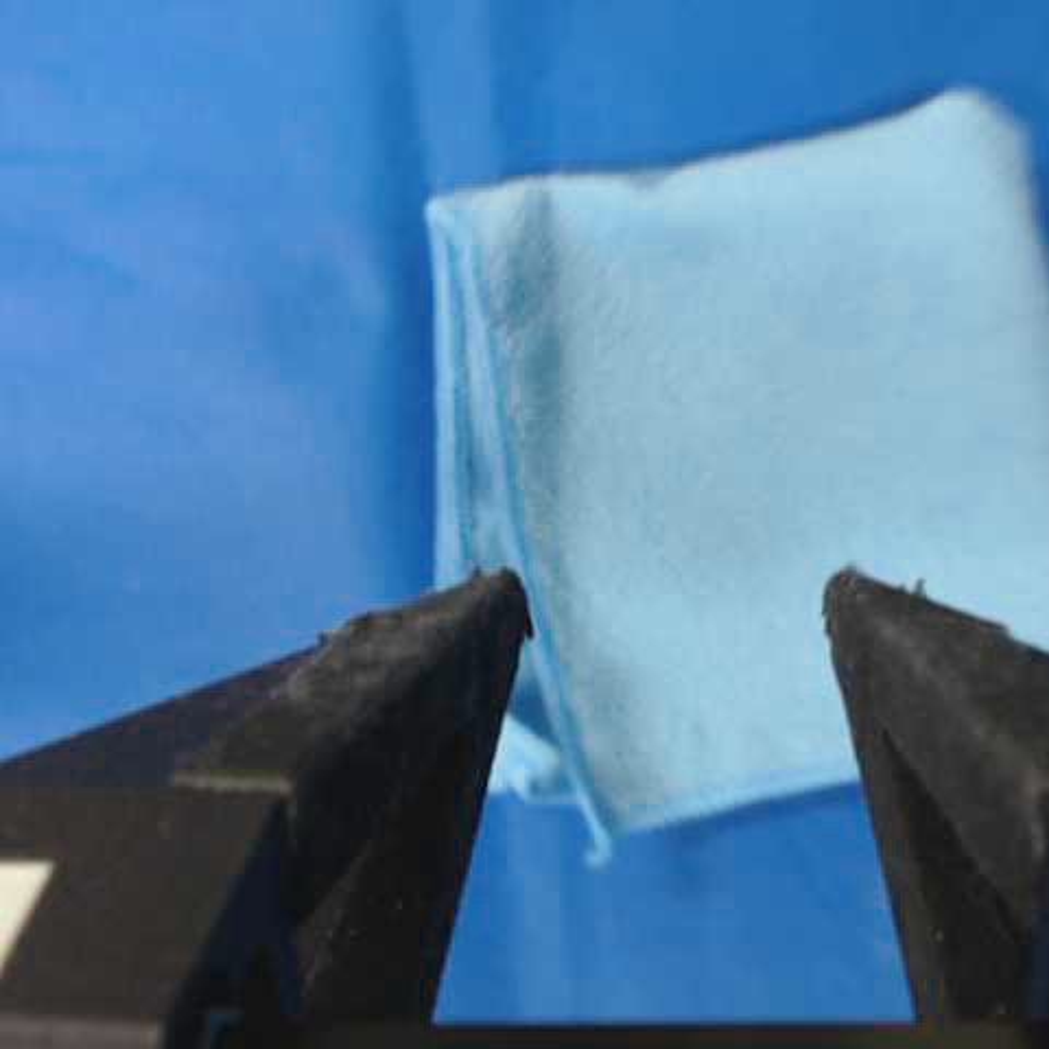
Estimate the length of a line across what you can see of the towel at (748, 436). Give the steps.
Real size: about 15.2 cm
Edges: (691, 164), (821, 784)
Apparent size = sqrt((821 - 691)^2 + (784 - 164)^2) = 633 px
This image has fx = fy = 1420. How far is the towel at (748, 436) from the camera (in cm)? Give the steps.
Depth = focal length * real size / apparent size = 1420 * 15.2 / 633 = 34.1 cm
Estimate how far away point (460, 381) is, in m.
0.34
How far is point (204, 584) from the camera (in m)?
0.33
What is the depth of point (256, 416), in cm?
34.3
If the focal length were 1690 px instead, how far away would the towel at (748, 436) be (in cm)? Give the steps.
Depth = focal length * real size / apparent size = 1690 * 15.2 / 633 = 40.6 cm
